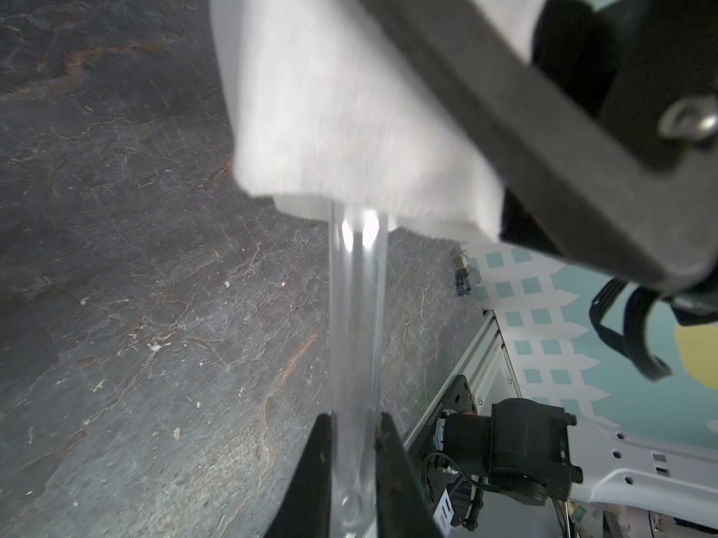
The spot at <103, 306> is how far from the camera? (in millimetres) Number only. 181
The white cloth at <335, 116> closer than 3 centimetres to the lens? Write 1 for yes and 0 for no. 0
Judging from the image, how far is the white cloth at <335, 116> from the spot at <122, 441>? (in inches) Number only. 8.6
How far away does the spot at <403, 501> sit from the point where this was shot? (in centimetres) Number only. 6.4
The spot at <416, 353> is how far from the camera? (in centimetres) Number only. 41.4
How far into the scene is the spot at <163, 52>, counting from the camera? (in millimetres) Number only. 239
